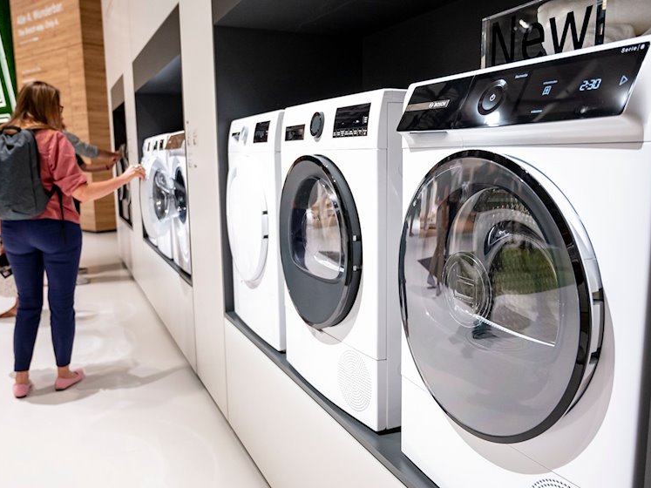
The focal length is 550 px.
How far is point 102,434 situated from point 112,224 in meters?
6.44

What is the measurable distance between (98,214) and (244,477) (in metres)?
6.90

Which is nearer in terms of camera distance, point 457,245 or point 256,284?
point 457,245

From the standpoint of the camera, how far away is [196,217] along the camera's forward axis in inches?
108

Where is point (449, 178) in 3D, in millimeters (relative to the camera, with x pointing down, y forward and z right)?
(-123, 1020, 232)

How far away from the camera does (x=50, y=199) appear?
255 cm

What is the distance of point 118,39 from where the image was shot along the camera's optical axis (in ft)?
16.0

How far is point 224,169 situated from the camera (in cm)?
231

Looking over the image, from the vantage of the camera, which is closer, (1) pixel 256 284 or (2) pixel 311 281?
(2) pixel 311 281

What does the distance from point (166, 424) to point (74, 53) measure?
22.0 ft

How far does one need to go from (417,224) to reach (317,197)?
52 cm

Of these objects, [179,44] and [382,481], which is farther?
[179,44]

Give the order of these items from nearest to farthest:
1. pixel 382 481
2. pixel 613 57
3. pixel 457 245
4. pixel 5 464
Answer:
1. pixel 613 57
2. pixel 457 245
3. pixel 382 481
4. pixel 5 464

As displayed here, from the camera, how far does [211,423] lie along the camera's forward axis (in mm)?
2488

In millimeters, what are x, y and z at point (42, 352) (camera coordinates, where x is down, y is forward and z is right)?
(676, 3473, -1762)

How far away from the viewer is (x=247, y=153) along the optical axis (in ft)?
6.61

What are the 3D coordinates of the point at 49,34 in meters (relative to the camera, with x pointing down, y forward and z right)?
(-3.01, 8.01, -3.97)

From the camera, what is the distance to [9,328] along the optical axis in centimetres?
396

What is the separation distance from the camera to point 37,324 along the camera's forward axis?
280 cm

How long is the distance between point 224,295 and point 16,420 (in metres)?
1.17

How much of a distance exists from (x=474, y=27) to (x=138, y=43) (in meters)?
2.84

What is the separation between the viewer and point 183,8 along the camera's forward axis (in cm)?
252

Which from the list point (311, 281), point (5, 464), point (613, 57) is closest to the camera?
point (613, 57)
